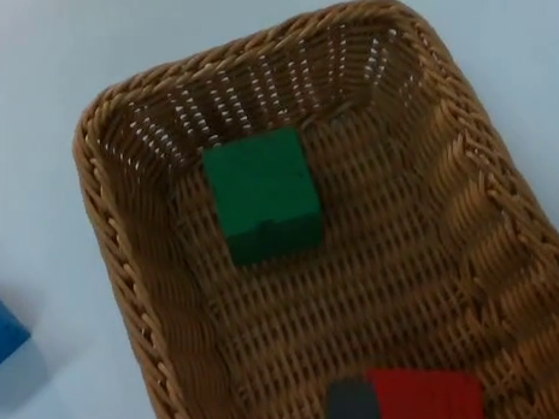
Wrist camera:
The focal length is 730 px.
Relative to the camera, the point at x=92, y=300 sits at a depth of 404 mm.
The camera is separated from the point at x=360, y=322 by 380 mm.
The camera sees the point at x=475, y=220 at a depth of 367 mm.
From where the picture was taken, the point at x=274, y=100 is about 413 mm away.
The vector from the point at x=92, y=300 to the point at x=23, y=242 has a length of 55 mm.
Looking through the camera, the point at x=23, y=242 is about 420 mm away.
